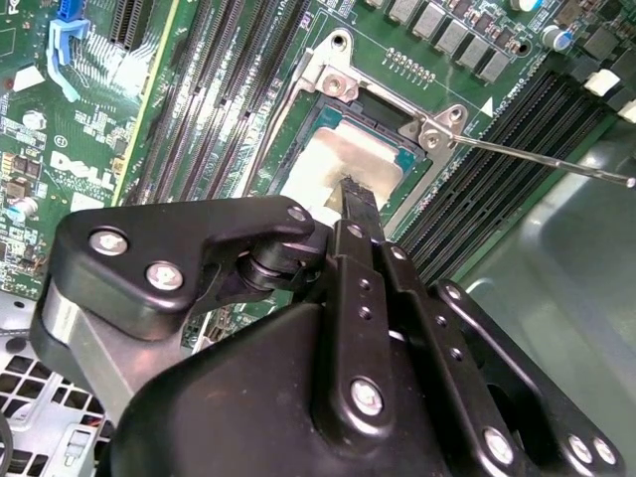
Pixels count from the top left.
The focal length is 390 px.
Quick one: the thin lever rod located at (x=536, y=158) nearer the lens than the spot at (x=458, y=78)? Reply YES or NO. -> YES
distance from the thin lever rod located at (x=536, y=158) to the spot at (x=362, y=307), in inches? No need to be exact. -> 3 inches
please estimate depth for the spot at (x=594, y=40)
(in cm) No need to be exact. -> 14 centimeters
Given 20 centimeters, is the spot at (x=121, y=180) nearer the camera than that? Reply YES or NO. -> YES
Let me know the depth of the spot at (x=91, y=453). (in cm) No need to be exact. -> 23 centimeters
